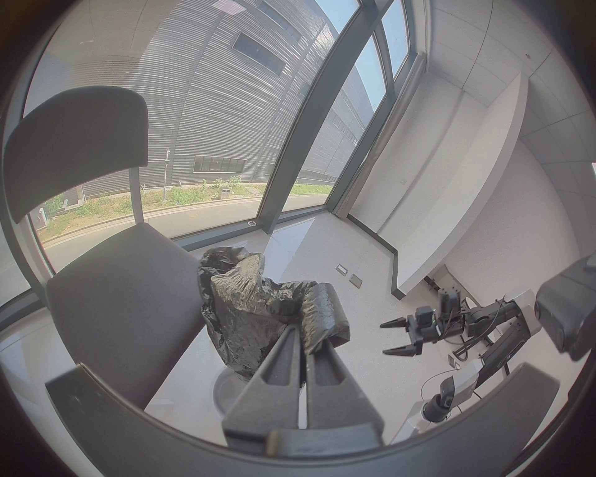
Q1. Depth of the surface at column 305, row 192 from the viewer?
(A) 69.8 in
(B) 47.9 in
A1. A

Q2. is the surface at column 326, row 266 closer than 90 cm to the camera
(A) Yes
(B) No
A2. B

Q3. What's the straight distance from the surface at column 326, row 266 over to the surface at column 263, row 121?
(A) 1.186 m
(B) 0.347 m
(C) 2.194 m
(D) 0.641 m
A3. A

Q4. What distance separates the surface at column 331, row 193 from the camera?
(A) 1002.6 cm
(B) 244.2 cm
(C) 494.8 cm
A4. B

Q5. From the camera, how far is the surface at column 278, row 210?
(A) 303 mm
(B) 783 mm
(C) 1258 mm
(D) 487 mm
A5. C

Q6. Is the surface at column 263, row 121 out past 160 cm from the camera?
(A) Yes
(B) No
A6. B

